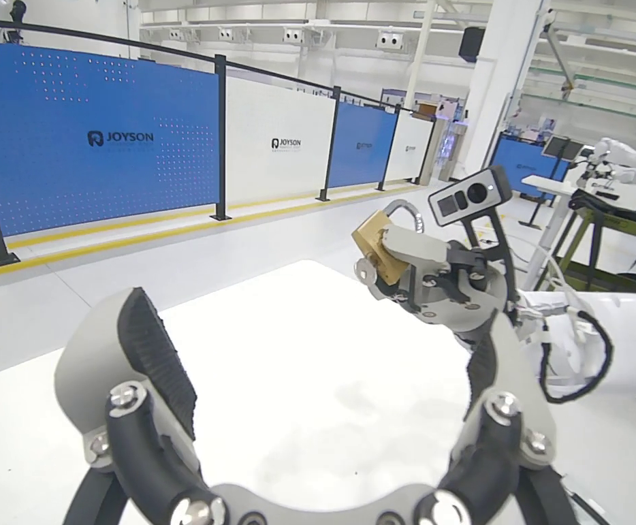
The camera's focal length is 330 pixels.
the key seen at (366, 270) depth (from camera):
0.24 meters.
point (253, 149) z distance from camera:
2.91 meters.
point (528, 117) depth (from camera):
5.34 meters.
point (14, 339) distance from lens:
1.27 meters.
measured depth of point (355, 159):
4.17 meters.
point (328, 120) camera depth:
3.52 meters.
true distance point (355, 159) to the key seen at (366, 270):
4.15 meters.
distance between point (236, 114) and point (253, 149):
0.32 meters.
